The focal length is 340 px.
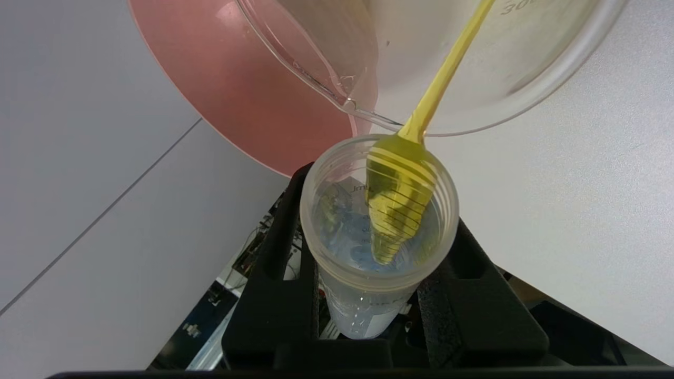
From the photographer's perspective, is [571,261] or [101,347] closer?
[571,261]

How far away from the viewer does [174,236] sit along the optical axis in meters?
0.463

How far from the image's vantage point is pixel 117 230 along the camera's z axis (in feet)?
1.183

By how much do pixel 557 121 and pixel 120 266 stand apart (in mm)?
443

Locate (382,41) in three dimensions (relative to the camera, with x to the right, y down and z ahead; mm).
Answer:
(30, -89, 209)

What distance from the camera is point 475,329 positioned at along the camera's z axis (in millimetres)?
67

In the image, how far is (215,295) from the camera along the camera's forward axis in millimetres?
2932

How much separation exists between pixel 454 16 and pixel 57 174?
0.307m

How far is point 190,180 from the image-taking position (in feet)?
1.423

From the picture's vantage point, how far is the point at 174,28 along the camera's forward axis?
206 mm

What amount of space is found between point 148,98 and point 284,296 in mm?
301

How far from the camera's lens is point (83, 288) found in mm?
356

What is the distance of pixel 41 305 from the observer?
1.044ft

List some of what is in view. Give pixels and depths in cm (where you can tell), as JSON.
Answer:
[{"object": "beaker", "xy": [527, 62]}, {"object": "pink bowl", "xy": [237, 95], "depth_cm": 24.8}, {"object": "thin yellow stream", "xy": [442, 79]}]

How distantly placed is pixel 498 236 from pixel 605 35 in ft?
0.642

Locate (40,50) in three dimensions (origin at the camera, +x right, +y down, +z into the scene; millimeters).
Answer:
(-187, -87, 215)

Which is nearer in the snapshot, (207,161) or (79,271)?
(79,271)

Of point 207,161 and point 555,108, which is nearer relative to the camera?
point 555,108
